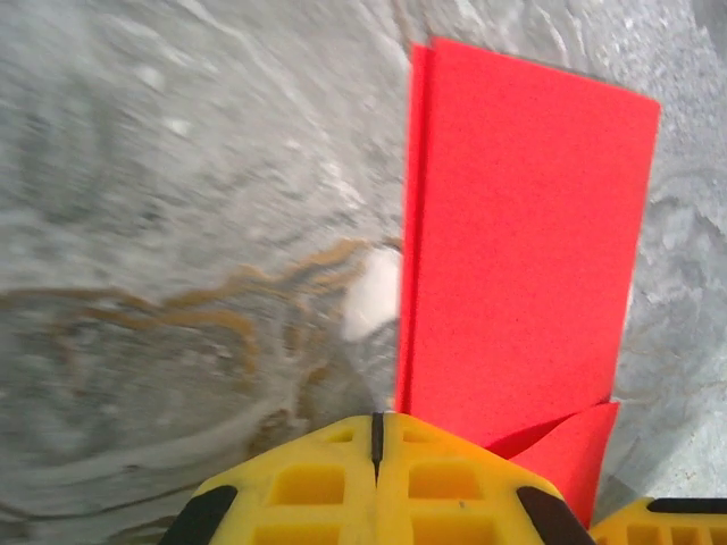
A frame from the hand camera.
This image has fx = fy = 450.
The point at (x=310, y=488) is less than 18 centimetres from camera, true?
Yes
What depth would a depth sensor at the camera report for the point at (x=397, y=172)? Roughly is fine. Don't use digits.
Eight centimetres
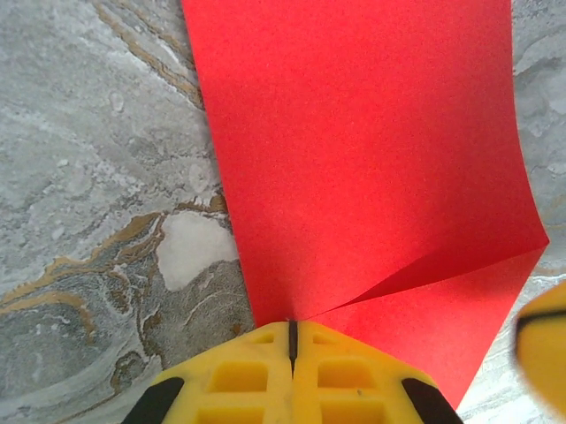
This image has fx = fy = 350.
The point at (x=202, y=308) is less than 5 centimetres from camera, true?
No
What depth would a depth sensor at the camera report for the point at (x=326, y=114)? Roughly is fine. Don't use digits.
Nine centimetres
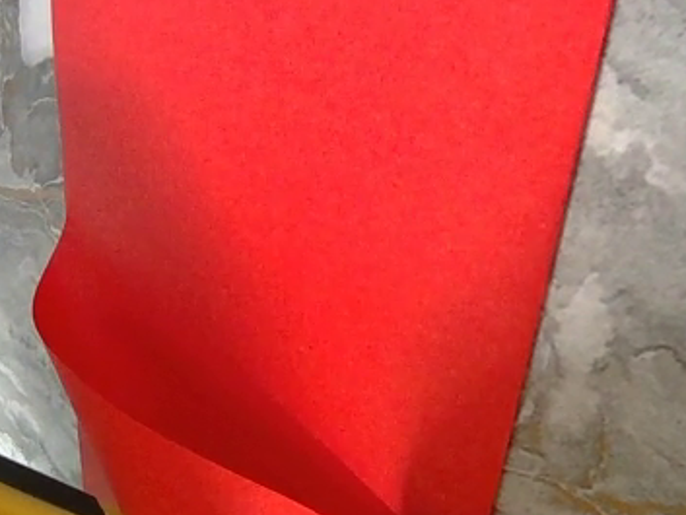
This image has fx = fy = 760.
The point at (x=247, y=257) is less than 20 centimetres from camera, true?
Yes
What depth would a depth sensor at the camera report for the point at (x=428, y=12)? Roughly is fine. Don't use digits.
Eight centimetres
